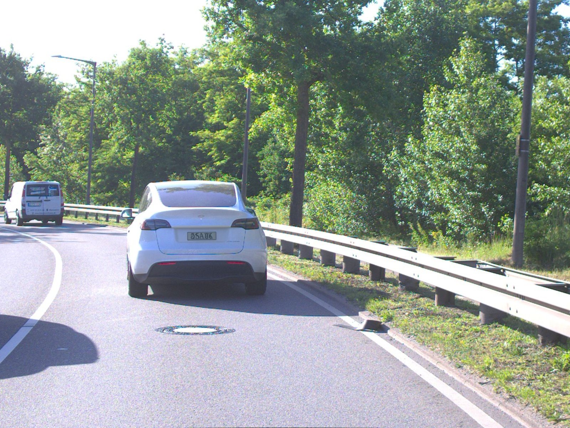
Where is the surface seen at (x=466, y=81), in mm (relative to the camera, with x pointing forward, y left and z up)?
(32922, -4898, 3543)

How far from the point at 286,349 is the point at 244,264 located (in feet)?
14.3

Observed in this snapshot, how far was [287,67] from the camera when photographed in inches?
1018

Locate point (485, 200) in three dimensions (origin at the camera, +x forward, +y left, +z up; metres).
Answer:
(33.27, -5.46, 0.36)

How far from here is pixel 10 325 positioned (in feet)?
44.5

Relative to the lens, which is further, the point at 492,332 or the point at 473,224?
the point at 473,224

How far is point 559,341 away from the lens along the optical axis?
32.4 feet

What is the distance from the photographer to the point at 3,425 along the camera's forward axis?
26.0 feet

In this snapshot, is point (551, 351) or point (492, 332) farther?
point (492, 332)

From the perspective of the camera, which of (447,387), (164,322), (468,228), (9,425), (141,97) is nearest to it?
(9,425)

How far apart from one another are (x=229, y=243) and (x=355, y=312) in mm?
2009

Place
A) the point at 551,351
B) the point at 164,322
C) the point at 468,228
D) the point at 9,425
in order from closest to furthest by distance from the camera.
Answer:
the point at 9,425 → the point at 551,351 → the point at 164,322 → the point at 468,228

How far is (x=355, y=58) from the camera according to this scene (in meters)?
26.0

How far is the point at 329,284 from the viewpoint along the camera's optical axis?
18.3m

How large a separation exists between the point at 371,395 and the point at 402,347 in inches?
110

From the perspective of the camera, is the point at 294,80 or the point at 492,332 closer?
the point at 492,332

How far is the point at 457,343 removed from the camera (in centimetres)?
1095

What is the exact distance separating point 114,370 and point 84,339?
2107 mm

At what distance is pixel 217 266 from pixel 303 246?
1016 cm

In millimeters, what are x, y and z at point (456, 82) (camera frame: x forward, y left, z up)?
(37731, -5314, 4024)

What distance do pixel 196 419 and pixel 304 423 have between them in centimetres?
72

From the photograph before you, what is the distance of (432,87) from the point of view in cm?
3899

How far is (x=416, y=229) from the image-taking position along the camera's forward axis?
3852 cm
